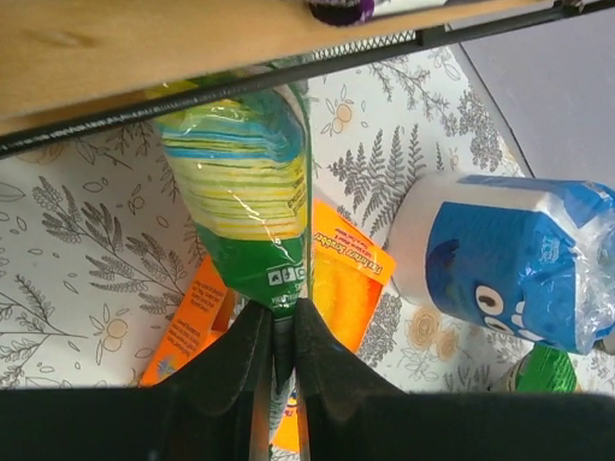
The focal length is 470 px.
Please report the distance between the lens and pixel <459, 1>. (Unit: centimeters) 10 cm.
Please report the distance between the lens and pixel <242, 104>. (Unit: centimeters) 10 cm.
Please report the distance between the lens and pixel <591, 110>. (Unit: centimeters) 39 cm.
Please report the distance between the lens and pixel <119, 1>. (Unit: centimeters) 7 cm.
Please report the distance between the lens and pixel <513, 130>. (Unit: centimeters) 44 cm.
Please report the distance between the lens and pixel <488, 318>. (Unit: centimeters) 31 cm.
